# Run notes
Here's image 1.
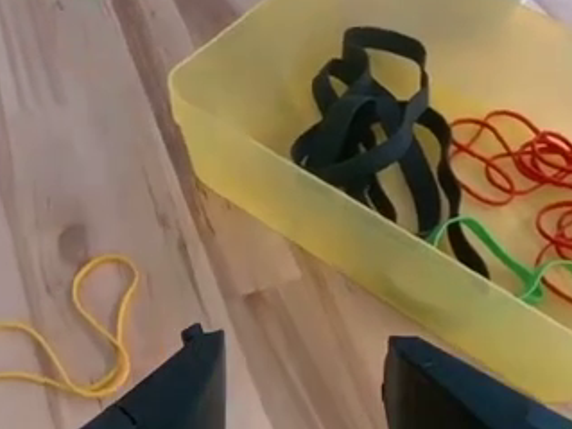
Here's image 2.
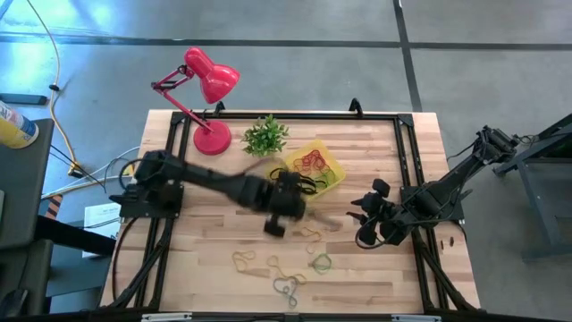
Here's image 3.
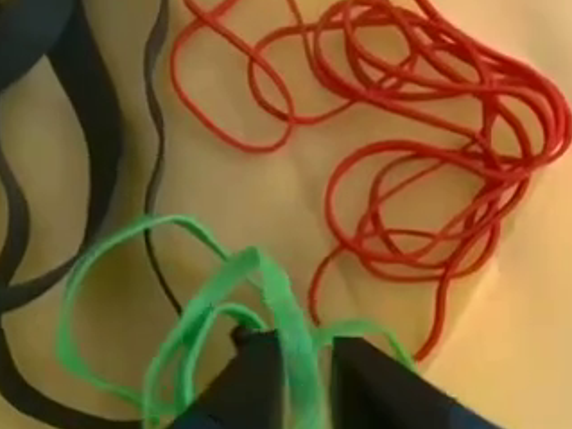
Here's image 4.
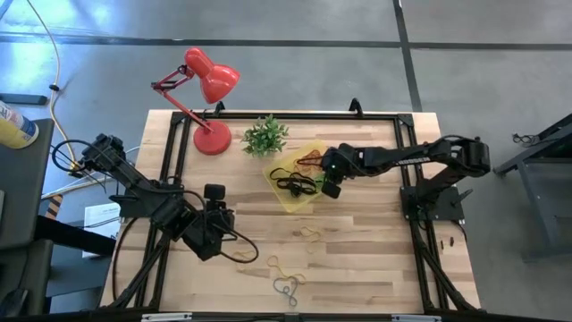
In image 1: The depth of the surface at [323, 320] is 29.7 cm.
